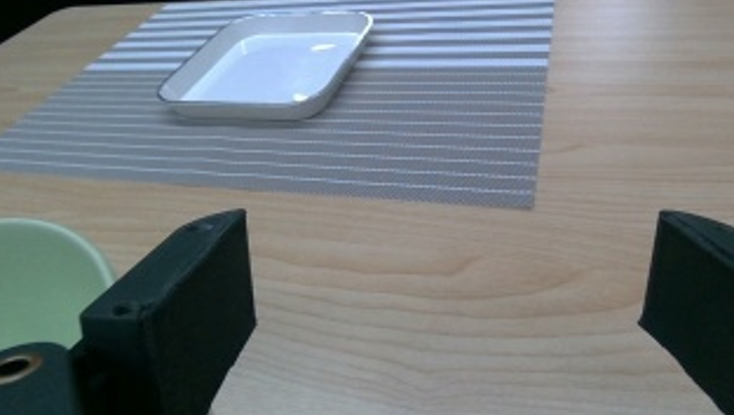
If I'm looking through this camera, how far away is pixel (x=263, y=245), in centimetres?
29.6 centimetres
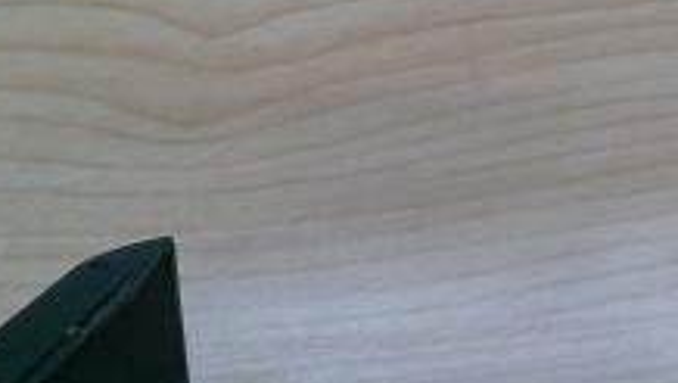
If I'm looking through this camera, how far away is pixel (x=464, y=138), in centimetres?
14.1 centimetres
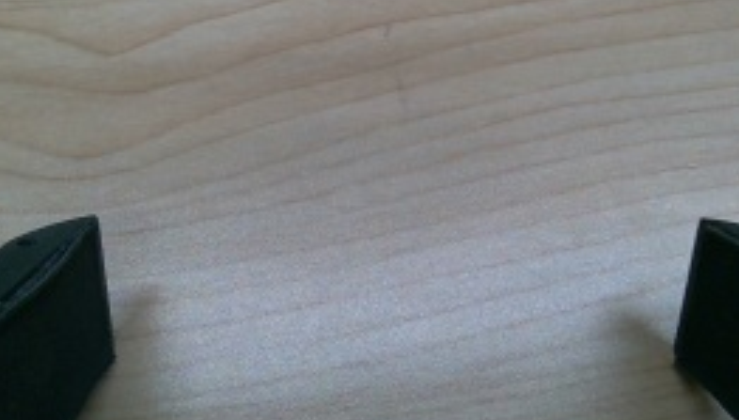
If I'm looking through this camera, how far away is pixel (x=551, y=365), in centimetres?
10.0 centimetres
